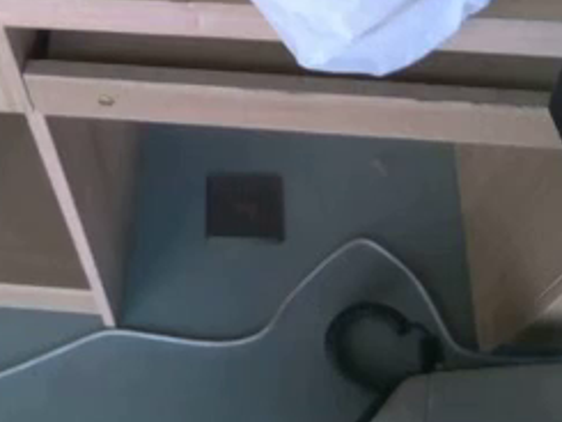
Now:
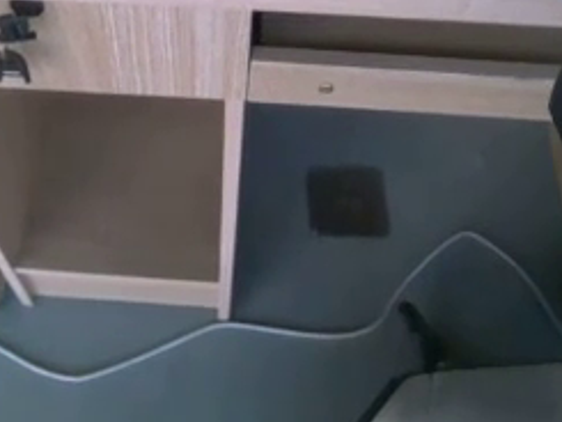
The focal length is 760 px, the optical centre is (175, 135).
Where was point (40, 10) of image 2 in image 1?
out of view
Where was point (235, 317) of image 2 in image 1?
[122, 324]
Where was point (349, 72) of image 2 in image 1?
[124, 85]
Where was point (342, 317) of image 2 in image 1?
[228, 325]
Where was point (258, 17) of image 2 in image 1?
[16, 32]
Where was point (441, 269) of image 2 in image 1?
[332, 276]
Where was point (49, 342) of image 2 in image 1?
out of view
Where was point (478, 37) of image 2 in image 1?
[248, 50]
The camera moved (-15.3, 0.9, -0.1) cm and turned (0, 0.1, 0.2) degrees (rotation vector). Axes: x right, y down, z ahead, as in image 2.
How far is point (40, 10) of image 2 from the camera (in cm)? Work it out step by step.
Same point in image 1: out of view, so can't triangulate
Depth ≈ 47.5 cm
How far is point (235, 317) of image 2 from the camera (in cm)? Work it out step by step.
Same point in image 1: (122, 324)
Lens distortion: small
Corrected for the turn = (122, 324) rotated by (0, -0.1, -0.2) degrees = (121, 324)
Parallax in x = 121 - 235 = -114 px
Pixels from centre = 121 - 175 = -54 px
Depth = (focal length × move right - pixels from centre × move ahead) / parallax = (760 × (-15.3) - (-54) × (-0.1)) / (-114) = (-11628 - 5.4) / (-114) = -11633.4 / (-114) = 102.0 cm
